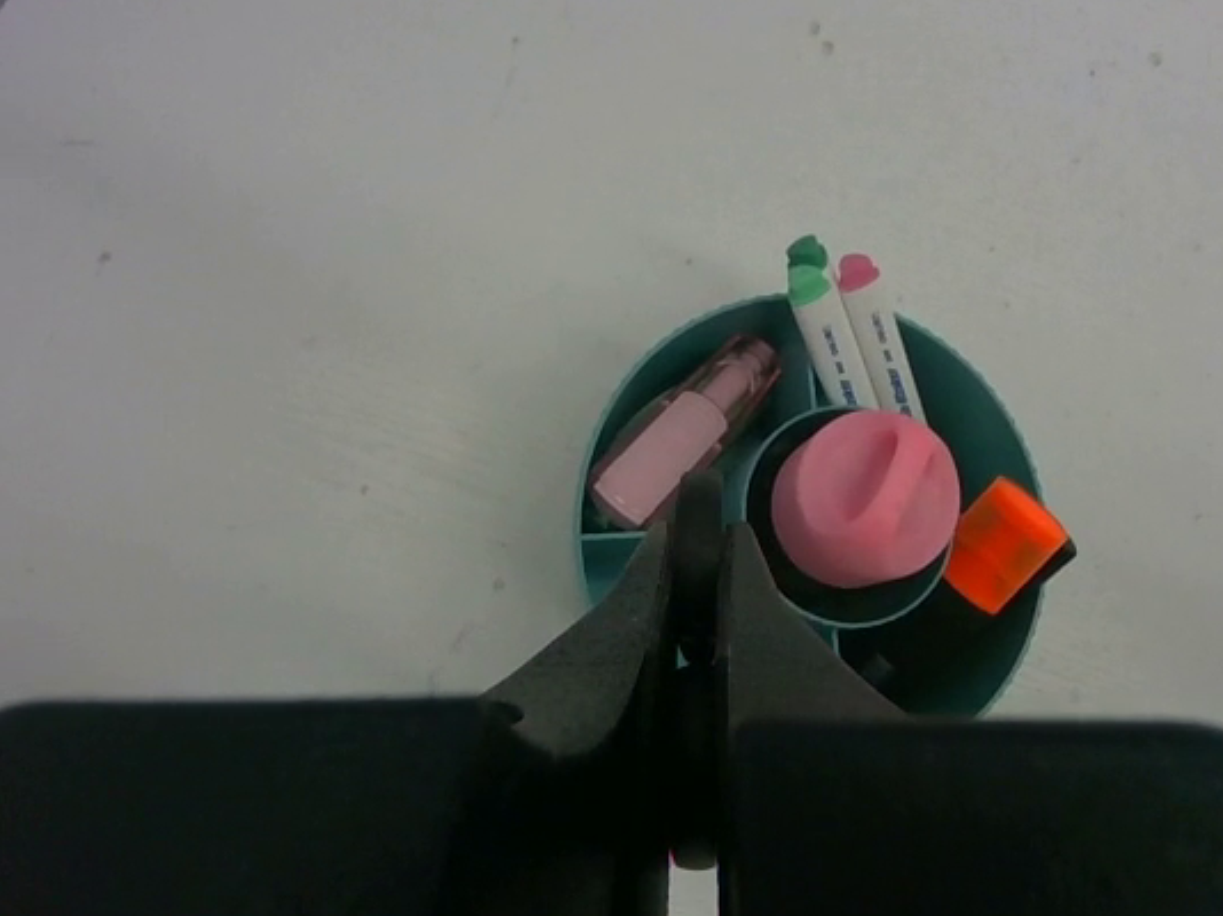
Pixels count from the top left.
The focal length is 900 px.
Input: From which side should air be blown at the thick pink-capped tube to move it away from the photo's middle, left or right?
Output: Left.
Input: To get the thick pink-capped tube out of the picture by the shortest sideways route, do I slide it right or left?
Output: Right.
